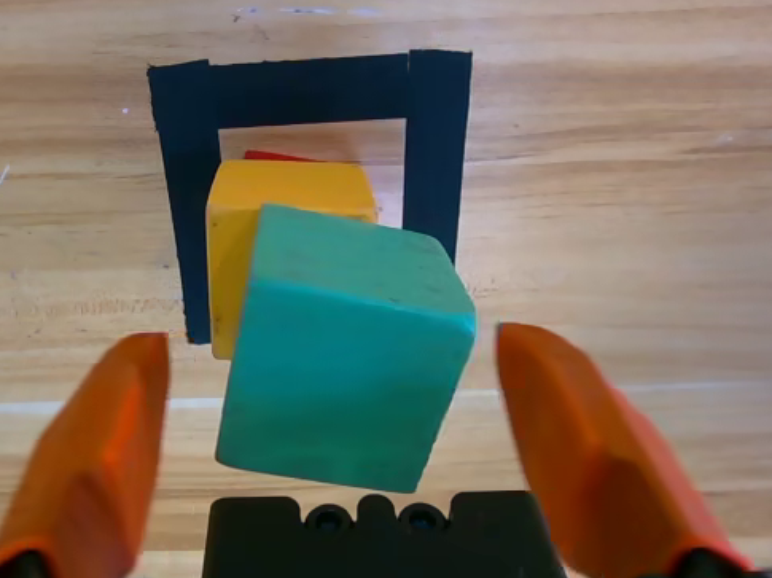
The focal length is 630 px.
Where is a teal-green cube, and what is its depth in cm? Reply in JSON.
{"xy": [357, 328], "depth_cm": 10.4}
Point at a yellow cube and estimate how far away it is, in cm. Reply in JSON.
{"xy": [330, 188], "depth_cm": 15.0}
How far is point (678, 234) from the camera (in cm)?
22.3
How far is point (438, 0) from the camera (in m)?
0.188
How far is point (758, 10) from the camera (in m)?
0.187
